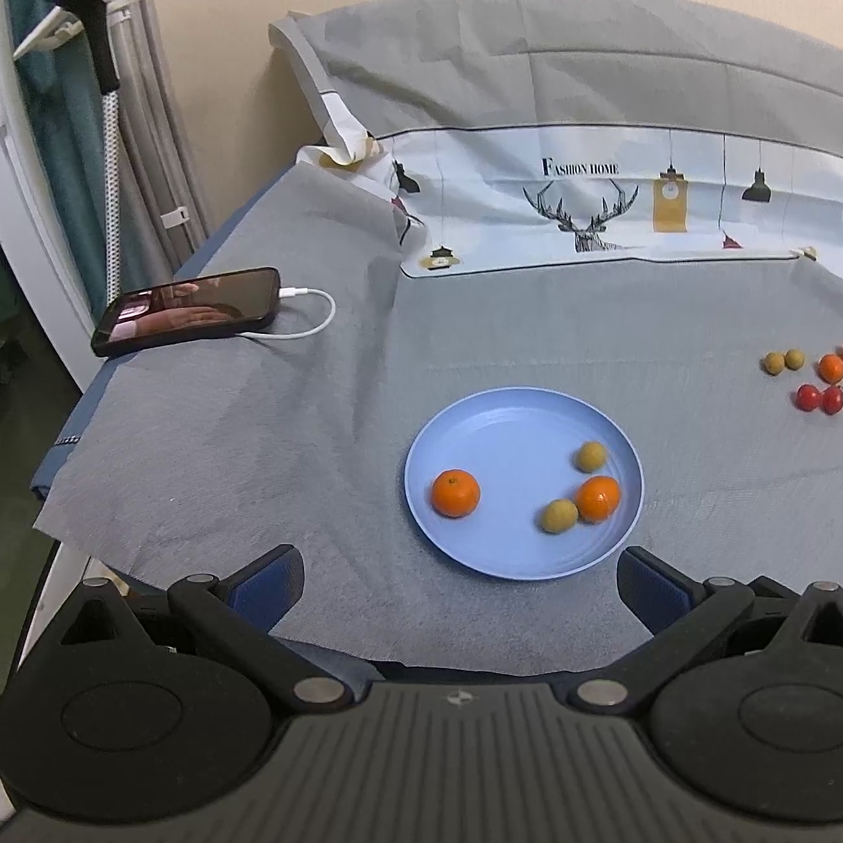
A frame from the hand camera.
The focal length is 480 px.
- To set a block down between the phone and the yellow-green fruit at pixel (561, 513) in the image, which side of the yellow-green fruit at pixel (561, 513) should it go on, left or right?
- left
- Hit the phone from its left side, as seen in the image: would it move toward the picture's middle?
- yes
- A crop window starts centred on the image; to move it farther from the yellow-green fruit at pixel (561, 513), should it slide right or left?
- left
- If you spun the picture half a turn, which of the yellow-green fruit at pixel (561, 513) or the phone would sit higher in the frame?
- the yellow-green fruit
